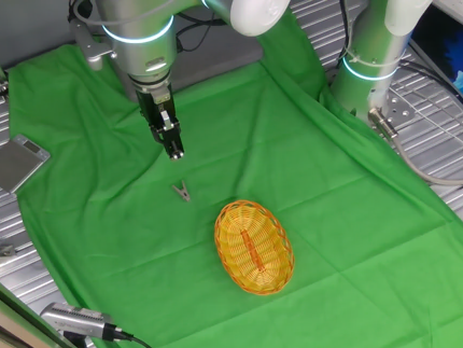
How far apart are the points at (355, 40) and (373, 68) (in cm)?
7.2
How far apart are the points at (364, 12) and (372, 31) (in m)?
0.04
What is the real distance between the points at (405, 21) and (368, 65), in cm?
13.0
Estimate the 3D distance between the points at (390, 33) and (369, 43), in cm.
4.8
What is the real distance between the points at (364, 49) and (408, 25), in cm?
9.7
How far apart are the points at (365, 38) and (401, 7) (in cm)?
11.7
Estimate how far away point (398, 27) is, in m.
0.95
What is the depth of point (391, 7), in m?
0.89
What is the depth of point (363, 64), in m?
1.05
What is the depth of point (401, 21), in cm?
93.1
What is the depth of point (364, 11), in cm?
97.6
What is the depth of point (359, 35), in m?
1.01
